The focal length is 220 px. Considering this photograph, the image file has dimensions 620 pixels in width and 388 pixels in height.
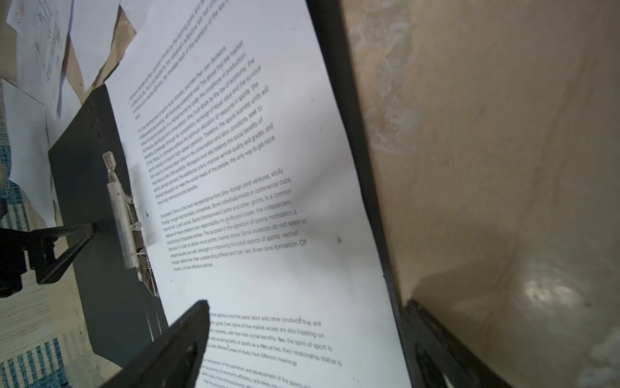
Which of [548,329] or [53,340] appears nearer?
[548,329]

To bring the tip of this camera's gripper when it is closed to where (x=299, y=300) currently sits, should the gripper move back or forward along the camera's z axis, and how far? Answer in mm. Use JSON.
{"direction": "forward", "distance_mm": 34}

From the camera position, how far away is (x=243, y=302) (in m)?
0.152

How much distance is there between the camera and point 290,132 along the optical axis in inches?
4.55

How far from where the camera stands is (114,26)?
0.636 feet

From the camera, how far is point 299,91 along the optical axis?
11.0cm

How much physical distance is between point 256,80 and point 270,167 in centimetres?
4.6

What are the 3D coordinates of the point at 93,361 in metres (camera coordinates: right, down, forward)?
(-0.357, 0.267, 0.364)

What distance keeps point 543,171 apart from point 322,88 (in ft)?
0.288

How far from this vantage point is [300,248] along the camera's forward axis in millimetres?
123

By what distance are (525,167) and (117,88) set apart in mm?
295

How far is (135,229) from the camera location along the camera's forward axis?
21.5 centimetres

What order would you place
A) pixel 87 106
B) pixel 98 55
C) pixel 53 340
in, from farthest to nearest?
pixel 53 340 → pixel 87 106 → pixel 98 55

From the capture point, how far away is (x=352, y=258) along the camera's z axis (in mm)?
109

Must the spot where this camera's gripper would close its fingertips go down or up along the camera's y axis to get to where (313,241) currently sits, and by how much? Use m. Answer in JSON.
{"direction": "up", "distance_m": 0.025}

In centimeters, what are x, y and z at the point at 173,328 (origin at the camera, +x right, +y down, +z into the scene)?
(-4.6, 4.5, 7.6)

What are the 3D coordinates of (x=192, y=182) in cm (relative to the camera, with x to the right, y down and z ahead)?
(-8.5, -0.6, 16.2)

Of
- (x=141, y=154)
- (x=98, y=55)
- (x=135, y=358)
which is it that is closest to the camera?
(x=135, y=358)

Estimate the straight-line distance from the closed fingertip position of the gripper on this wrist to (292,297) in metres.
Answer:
0.037

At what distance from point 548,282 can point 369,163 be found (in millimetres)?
73

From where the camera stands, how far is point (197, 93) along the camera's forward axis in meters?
0.147

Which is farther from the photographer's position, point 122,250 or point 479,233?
point 122,250

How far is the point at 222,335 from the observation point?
169 millimetres

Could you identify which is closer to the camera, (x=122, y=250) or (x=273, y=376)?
(x=273, y=376)

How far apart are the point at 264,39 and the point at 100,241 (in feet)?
1.030

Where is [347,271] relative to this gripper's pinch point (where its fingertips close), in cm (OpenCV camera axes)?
(2.2, -1.3, 1.6)

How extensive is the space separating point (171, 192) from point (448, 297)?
195 millimetres
